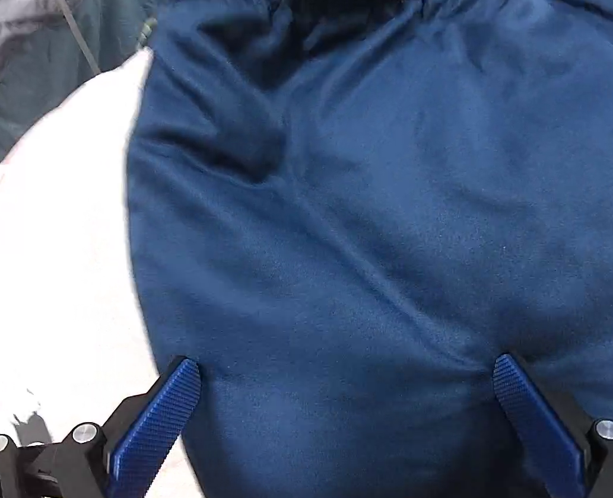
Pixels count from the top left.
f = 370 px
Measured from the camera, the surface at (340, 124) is 144 mm away.
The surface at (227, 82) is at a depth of 158 mm.
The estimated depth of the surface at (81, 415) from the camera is 210 mm.
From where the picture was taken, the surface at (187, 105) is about 162 mm away.
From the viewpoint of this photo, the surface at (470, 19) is 137 mm away.
